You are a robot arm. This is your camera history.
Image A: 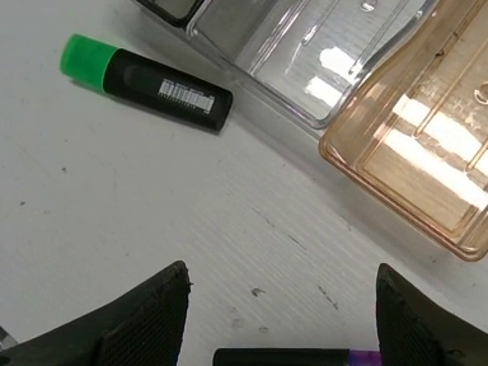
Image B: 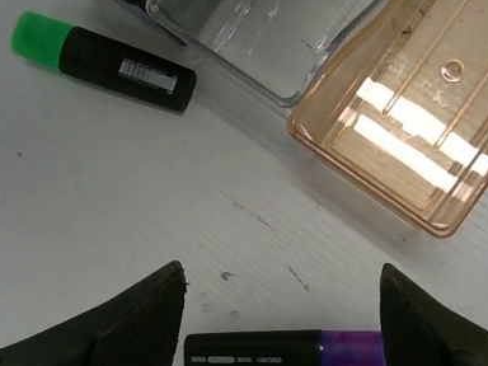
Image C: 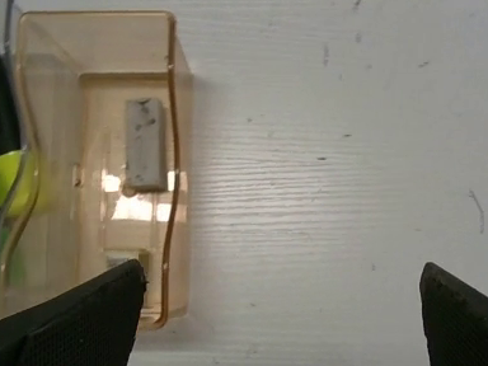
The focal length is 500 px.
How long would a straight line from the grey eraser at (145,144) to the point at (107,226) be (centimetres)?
Approximately 6 cm.
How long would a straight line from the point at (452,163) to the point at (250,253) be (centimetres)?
Approximately 14 cm.
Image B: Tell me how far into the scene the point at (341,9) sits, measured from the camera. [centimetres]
Approximately 27 cm.
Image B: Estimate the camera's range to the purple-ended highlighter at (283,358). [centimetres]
Approximately 24 cm.
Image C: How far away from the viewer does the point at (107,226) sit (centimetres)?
Approximately 31 cm.
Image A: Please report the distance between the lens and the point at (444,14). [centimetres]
Approximately 24 cm.
